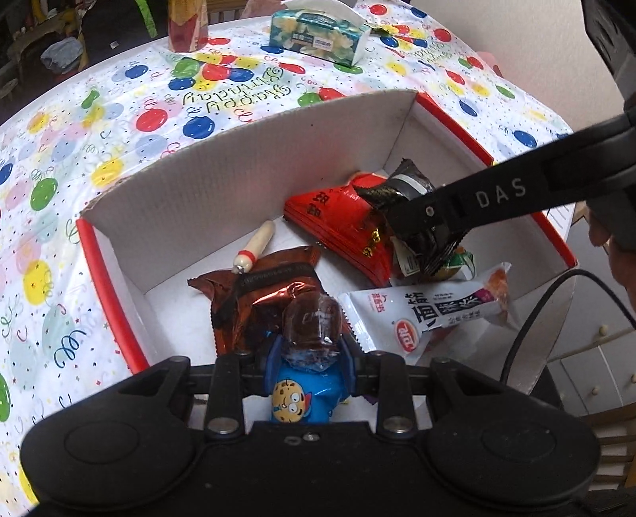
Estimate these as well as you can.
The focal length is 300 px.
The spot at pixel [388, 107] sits 8.8 inches from the camera.
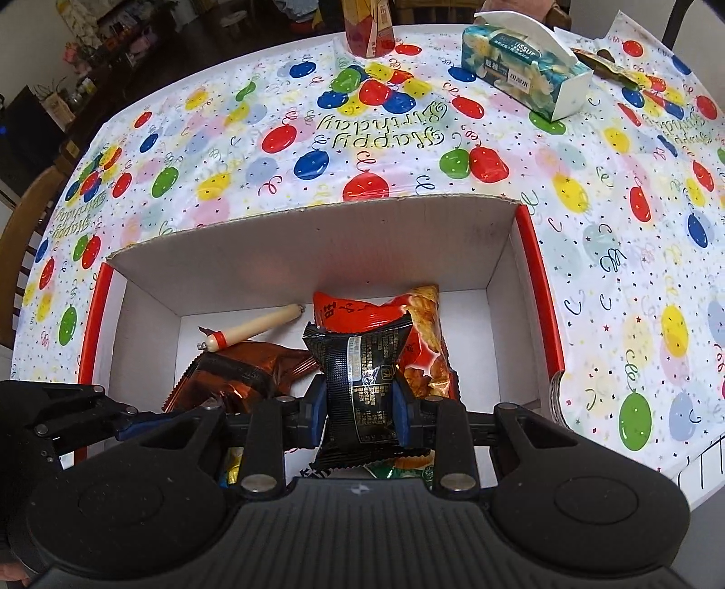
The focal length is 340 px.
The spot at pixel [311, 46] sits 18.4 inches from the camera.
